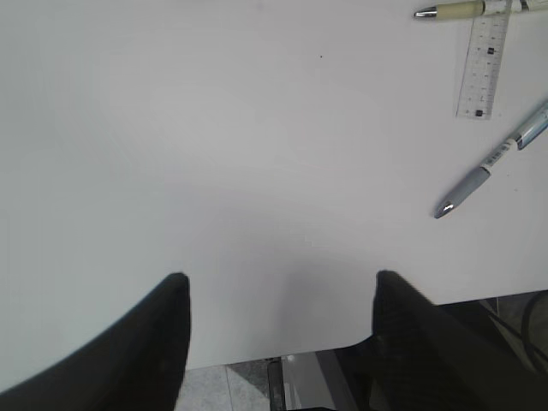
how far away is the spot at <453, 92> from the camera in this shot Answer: Around 35.2 cm.
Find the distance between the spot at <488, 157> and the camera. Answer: Its depth is about 35.3 cm.
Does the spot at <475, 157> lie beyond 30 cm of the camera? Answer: Yes.
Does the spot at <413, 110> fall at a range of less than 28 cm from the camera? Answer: No.
